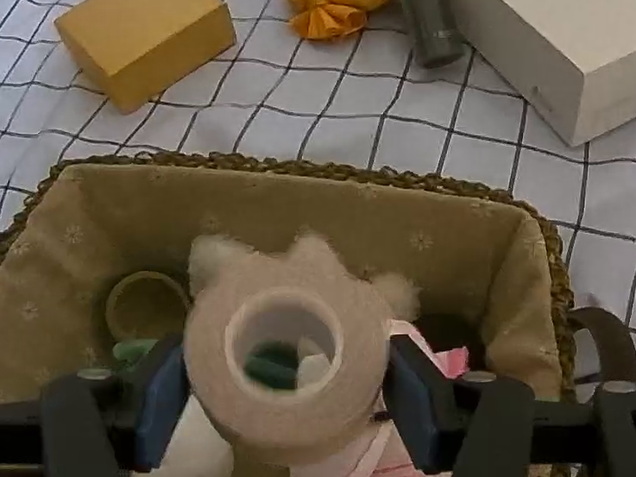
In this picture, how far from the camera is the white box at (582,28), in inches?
10.6 in

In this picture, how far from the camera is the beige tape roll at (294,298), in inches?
4.8 in

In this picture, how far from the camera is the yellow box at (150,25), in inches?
14.3 in

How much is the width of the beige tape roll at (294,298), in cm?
4.0 cm

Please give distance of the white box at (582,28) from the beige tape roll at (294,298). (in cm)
22.1 cm

